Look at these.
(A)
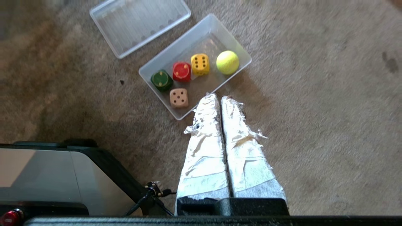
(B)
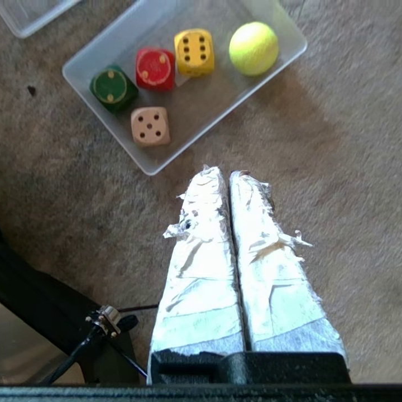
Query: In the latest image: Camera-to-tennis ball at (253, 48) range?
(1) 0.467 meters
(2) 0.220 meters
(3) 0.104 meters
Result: (1) 0.467 meters
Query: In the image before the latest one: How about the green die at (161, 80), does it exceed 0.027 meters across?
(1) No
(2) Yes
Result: (2) Yes
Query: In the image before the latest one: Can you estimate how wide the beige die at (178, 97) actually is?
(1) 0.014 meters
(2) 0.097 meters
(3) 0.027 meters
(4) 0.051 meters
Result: (4) 0.051 meters
